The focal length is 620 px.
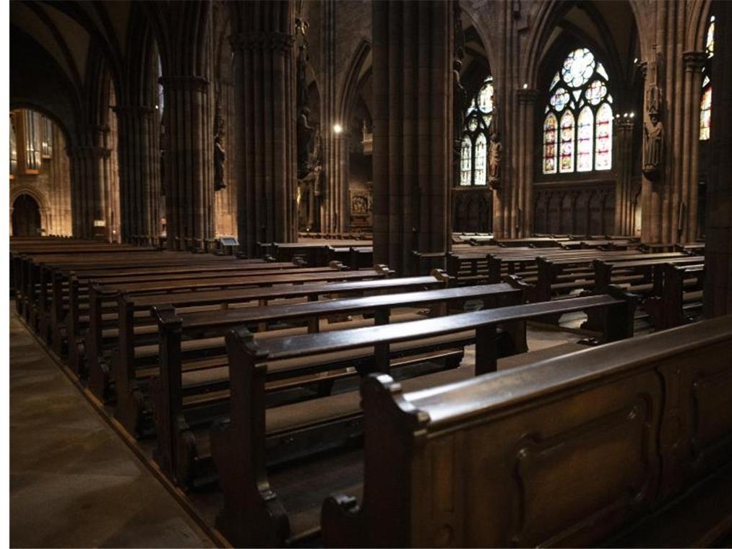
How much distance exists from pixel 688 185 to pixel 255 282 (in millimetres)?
15203

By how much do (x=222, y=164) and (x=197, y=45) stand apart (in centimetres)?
409

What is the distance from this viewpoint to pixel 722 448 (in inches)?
135

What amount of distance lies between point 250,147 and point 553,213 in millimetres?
20245

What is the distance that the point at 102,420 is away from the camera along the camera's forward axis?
16.6 ft

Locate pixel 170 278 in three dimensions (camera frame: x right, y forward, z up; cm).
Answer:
(-217, 690, -4)

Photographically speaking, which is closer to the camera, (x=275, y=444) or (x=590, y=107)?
(x=275, y=444)

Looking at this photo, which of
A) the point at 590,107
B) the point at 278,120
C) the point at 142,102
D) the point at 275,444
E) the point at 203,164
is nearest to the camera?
the point at 275,444

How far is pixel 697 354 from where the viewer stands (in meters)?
3.06

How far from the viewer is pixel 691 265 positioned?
938 centimetres

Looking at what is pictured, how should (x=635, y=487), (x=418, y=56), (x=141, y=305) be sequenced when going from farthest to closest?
(x=418, y=56), (x=141, y=305), (x=635, y=487)

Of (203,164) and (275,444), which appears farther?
(203,164)

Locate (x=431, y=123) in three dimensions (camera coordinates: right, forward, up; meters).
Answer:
(1.11, 10.40, 2.55)

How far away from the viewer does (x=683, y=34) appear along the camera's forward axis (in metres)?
17.1

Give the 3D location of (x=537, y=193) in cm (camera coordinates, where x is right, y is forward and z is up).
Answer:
(892, 3191, 420)

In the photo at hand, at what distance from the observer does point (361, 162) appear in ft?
122

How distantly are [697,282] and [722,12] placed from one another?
5185 millimetres

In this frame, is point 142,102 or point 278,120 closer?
point 278,120

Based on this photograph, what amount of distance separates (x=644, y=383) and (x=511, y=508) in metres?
0.98

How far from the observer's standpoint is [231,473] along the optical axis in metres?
3.06

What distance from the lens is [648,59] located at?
1836 centimetres

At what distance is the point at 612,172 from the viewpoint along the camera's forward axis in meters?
28.6

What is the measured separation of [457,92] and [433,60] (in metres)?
0.89
